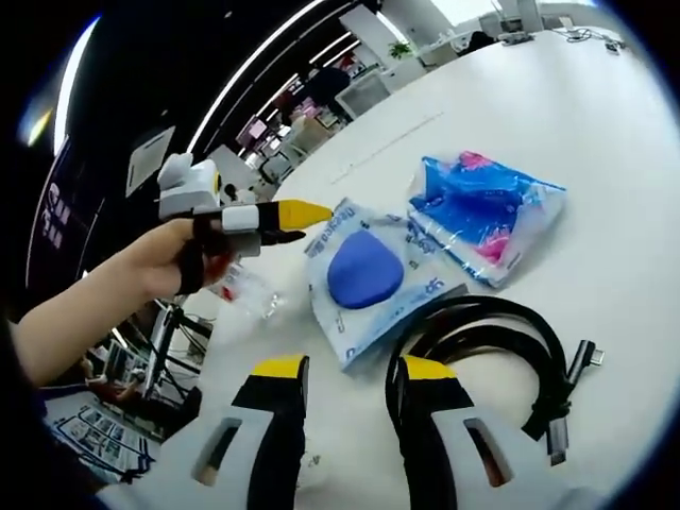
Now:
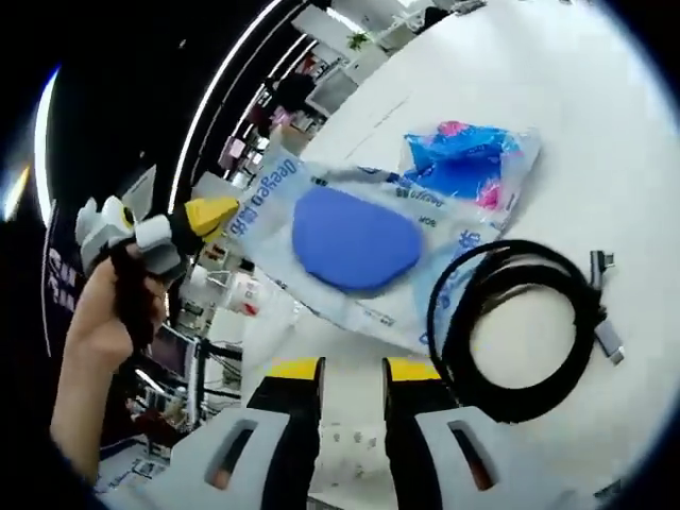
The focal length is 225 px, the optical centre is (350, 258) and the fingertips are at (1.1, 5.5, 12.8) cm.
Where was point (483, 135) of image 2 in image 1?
[506, 178]
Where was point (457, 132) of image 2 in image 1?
[478, 166]
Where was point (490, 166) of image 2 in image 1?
[504, 214]
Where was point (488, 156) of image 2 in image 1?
[505, 203]
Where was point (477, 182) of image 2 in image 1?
[485, 226]
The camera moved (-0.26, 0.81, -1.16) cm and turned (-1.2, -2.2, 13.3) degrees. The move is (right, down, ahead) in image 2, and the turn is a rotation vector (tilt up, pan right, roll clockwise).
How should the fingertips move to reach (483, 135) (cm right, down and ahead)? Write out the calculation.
In image 1: (506, 178)
Lens distortion: too large to triangulate
Depth by eye ≈ 15.1 cm
Right of the camera ≈ 11.8 cm
Down from the camera ≈ -11.0 cm
Offset = (right, down, depth) − fingertips = (11.8, -11.0, 15.1) − (1.1, 5.5, 12.8) = (10.7, -16.5, 2.3) cm
Would the fingertips close on that exact spot? no
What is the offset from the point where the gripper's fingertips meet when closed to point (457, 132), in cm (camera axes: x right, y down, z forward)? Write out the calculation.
In image 1: (478, 166)
Lens distortion: too large to triangulate
Depth by eye ≈ 18.7 cm
Right of the camera ≈ 11.1 cm
Down from the camera ≈ -13.2 cm
Offset = (right, down, depth) − fingertips = (11.1, -13.2, 18.7) − (1.1, 5.5, 12.8) = (10.0, -18.7, 5.9) cm
Would the fingertips close on that exact spot? no
